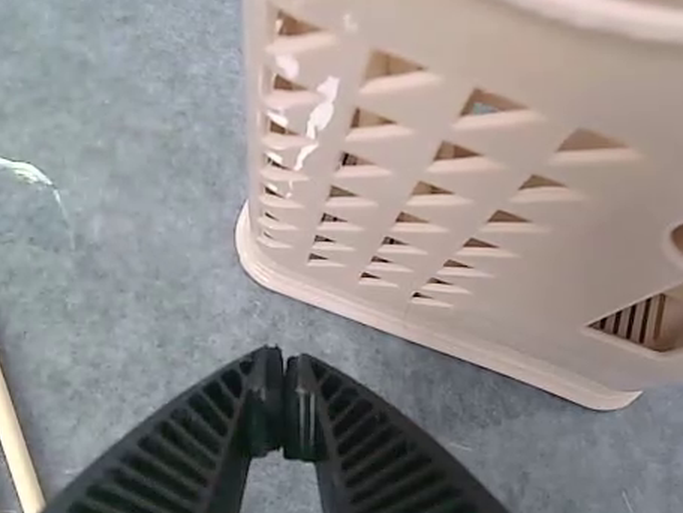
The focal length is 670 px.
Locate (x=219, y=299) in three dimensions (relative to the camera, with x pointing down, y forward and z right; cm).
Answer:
(1.4, 21.8, -4.0)

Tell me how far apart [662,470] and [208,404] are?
0.172 m

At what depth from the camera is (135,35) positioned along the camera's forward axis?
24.5cm

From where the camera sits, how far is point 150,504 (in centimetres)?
8.9

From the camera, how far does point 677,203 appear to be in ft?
0.345

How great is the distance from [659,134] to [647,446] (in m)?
0.164

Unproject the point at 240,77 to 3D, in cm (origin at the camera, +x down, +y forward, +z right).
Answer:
(-6.5, 24.6, -3.7)

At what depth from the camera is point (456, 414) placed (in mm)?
217

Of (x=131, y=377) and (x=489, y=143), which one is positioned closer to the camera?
(x=489, y=143)

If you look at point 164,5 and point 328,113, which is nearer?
point 328,113

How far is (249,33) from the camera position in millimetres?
110

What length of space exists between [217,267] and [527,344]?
3.96 inches

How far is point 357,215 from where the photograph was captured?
0.499 feet

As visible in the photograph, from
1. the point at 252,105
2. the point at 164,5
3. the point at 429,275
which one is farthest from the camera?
the point at 164,5

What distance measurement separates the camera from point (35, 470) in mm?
195

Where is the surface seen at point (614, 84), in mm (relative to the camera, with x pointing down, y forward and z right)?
(-22, 86, 35)

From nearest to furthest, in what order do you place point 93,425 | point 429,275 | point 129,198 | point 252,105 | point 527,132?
point 527,132, point 252,105, point 429,275, point 93,425, point 129,198

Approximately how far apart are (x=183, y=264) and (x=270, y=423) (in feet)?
0.361

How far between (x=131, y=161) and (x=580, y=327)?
0.501 feet

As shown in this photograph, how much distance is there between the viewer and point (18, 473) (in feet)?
0.628

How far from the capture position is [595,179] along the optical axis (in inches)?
4.22

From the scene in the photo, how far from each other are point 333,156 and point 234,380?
47 millimetres

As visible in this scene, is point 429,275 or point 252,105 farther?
point 429,275
